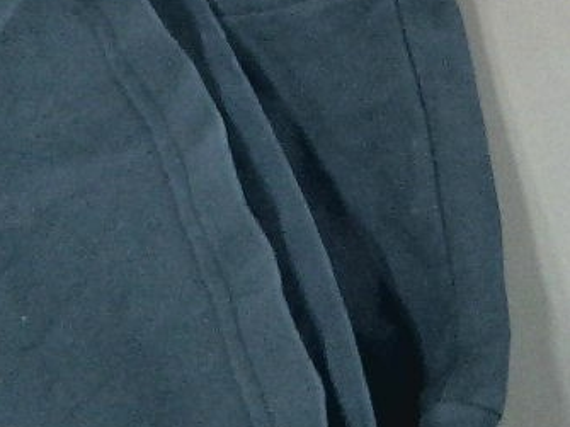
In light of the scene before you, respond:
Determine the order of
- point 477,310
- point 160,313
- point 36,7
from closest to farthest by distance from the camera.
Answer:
point 477,310 < point 160,313 < point 36,7

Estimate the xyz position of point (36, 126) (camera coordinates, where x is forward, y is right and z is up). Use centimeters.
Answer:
(26.3, -8.1, 2.8)

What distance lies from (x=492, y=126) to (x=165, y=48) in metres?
0.104

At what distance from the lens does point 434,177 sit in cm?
22.2

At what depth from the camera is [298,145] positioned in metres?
0.233

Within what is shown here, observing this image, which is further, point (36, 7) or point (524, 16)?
point (36, 7)

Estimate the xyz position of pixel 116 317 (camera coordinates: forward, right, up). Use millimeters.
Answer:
(240, -51, -32)

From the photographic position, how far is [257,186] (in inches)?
9.03

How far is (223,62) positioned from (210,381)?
9.6 cm

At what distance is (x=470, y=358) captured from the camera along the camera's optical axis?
20.7 cm

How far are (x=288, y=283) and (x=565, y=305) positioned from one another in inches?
2.96

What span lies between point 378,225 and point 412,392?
0.156ft

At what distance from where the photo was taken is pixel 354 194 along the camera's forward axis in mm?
227

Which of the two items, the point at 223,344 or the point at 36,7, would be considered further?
the point at 36,7

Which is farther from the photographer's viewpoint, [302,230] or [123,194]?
[123,194]

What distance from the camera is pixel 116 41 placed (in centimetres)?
25.8

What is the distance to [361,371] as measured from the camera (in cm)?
20.8

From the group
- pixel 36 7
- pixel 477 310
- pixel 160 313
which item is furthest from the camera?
pixel 36 7

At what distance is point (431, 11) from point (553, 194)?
66 millimetres

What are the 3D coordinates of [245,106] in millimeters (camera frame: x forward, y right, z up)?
(237, -12, 32)

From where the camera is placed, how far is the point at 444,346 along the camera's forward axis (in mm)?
210

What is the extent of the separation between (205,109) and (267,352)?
0.251 ft

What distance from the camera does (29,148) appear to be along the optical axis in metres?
0.262
